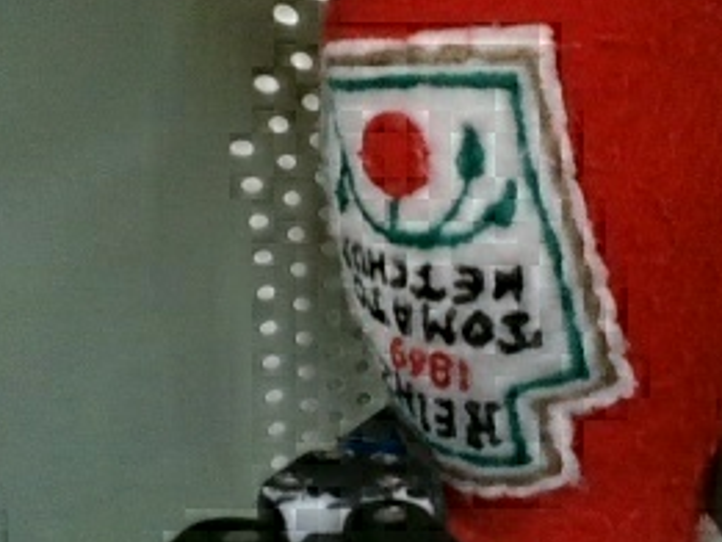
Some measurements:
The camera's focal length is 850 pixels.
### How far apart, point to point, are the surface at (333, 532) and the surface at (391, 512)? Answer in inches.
0.3 inches.

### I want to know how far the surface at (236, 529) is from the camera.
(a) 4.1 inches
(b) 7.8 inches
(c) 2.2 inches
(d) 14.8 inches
a

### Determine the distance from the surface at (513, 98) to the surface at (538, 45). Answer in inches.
0.3 inches.

